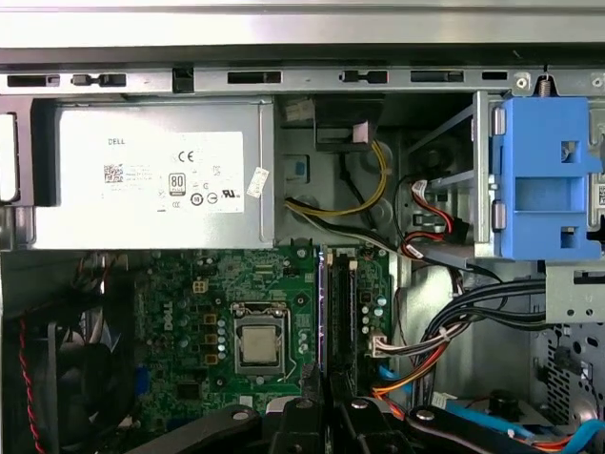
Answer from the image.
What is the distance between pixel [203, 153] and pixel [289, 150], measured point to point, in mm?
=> 160
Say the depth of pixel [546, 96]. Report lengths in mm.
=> 189
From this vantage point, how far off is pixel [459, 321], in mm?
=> 285
